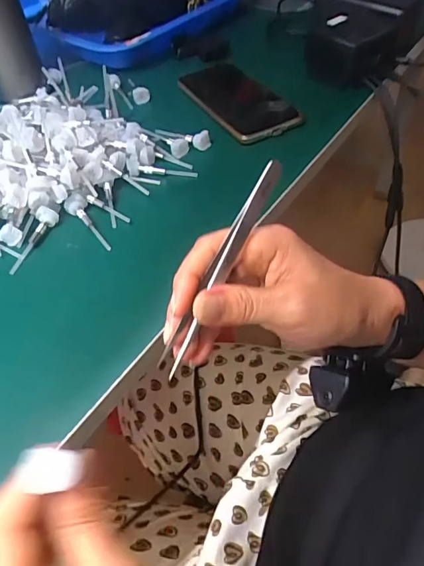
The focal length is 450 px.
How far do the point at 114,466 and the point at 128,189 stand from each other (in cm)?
71.9

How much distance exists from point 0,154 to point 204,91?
0.434 m

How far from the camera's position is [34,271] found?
14.37 inches

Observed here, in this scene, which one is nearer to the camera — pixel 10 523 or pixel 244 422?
pixel 10 523

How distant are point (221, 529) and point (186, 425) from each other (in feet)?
0.470

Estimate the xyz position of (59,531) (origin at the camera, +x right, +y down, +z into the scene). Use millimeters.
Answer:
(-63, 103, 185)

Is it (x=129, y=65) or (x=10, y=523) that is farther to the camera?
(x=129, y=65)

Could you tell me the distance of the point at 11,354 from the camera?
32.4cm

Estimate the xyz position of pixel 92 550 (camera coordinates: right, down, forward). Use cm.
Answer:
(-4.9, 11.0, 18.4)

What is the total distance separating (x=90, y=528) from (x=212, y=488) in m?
0.345

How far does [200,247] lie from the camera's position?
254 mm

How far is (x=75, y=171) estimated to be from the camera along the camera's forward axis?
1.289 ft

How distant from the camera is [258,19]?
638 mm

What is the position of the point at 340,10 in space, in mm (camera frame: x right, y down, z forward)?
(143, -304, 500)

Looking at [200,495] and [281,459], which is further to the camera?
[200,495]

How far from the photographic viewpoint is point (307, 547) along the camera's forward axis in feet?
1.144

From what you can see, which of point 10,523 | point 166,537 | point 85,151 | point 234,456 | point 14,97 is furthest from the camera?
point 14,97

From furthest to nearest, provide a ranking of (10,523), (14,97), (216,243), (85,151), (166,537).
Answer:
(14,97) > (166,537) > (85,151) > (216,243) > (10,523)

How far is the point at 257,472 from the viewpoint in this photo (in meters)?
0.437

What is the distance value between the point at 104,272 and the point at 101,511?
0.207 meters

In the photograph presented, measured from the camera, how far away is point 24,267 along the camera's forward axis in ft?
1.207

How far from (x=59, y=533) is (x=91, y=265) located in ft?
0.719

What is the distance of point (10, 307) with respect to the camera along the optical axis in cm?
34.4
